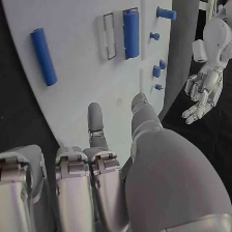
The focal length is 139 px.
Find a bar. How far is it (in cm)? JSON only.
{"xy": [43, 56], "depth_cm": 11.6}
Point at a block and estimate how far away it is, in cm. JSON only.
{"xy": [132, 33], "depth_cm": 19.6}
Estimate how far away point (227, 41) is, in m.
0.30
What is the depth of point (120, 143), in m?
0.35
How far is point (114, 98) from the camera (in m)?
0.27
